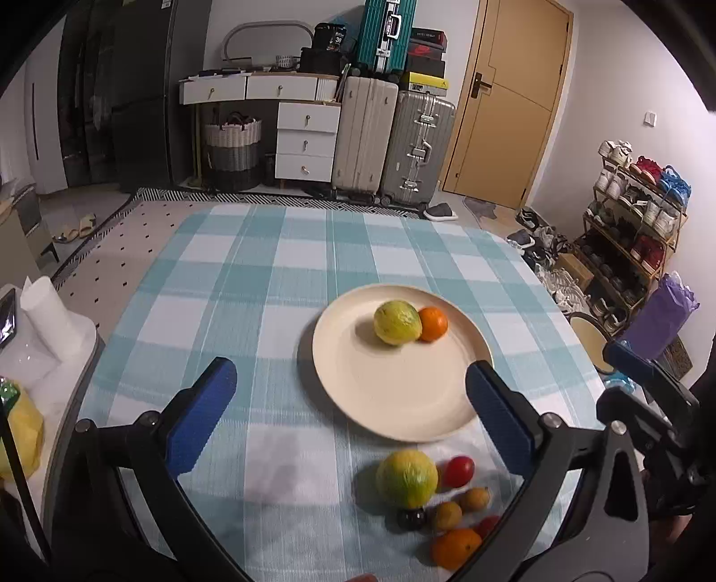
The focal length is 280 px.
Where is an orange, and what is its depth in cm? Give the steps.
Location: (433, 320)
Edge pixels: (432, 306), (434, 340)
Span in pixels = √((434 - 432)² + (340 - 306)²) = 34 px
Actual span ≈ 3.9 cm
Depth = focal length · actual span / span in pixels = 280 · 3.9 / 34 = 32.1 cm
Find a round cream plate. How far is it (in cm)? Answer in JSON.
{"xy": [406, 392], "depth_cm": 25.5}
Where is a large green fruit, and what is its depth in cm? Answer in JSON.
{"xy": [406, 480], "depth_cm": 15.4}
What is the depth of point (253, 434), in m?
0.201
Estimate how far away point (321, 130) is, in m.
1.354
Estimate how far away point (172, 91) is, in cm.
107.0
